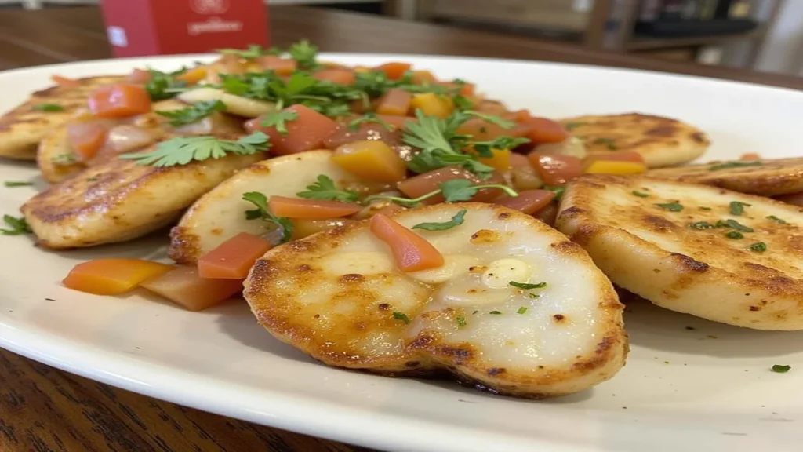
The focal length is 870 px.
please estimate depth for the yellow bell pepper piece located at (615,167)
25.0 cm.
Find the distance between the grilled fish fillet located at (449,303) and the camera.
17.6 cm.
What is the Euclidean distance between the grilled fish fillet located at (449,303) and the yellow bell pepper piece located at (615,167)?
9.6 cm.
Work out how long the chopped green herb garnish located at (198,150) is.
3.8 cm.
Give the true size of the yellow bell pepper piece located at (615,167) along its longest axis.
1.7 cm.
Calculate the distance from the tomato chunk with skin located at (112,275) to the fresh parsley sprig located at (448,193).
8.2 cm.
